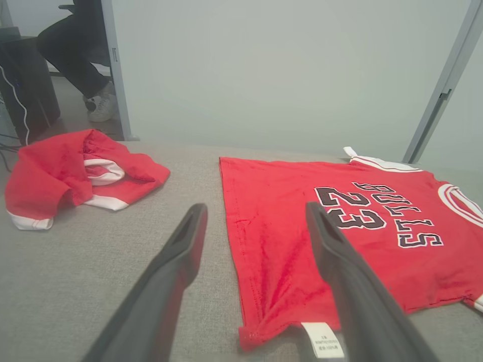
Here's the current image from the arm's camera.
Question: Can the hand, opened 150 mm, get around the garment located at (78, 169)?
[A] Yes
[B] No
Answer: A

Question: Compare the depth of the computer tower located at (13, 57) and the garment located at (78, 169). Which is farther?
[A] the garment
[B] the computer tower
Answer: B

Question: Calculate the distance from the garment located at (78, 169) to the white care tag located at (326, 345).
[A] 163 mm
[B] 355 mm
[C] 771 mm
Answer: B

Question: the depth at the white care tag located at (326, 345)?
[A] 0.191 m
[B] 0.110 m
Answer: A

